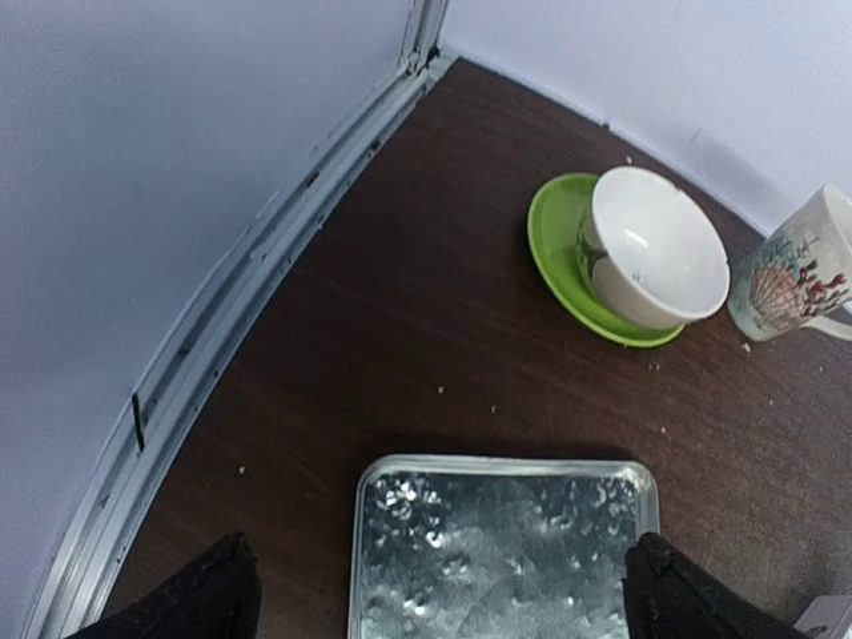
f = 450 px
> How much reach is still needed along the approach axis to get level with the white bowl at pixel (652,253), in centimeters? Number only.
25.1
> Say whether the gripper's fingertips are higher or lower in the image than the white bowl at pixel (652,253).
lower
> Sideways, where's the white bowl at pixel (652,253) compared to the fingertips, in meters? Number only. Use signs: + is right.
0.162
